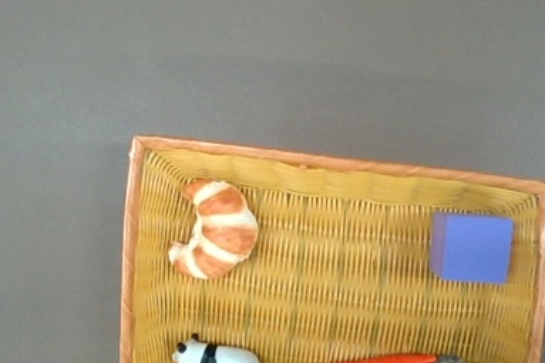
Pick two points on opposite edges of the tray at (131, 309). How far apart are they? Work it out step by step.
True span ≈ 39.9 cm
Edge pixels: (122, 283), (544, 330)
Apparent span = √((544 - 122)² + (330 - 283)²) = 425 px
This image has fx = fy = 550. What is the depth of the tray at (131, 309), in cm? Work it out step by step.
Depth = focal length × true span / apparent span = 550 × 39.9 / 425 = 51.6 cm
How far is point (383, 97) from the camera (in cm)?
56.1
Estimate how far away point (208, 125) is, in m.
0.57
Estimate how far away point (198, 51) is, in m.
0.56
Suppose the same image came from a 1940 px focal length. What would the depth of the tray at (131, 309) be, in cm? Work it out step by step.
Depth = focal length × true span / apparent span = 1940 × 39.9 / 425 = 182.1 cm
